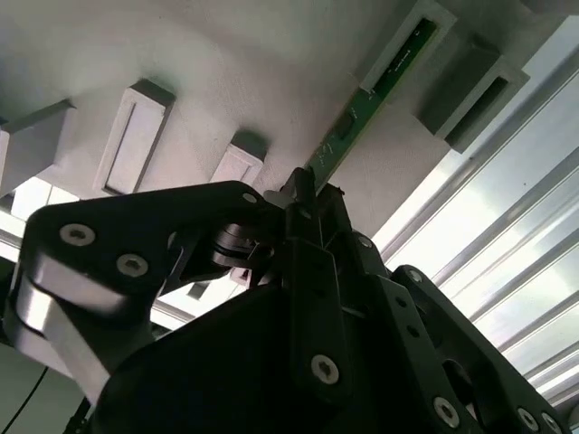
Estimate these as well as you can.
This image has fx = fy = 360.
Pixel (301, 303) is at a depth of 7.9 centimetres.
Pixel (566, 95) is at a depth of 15.9 centimetres.
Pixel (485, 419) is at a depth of 8.4 centimetres.
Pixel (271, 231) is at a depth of 11.7 centimetres.
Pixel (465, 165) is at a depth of 17.9 centimetres.
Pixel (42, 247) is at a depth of 6.7 centimetres.
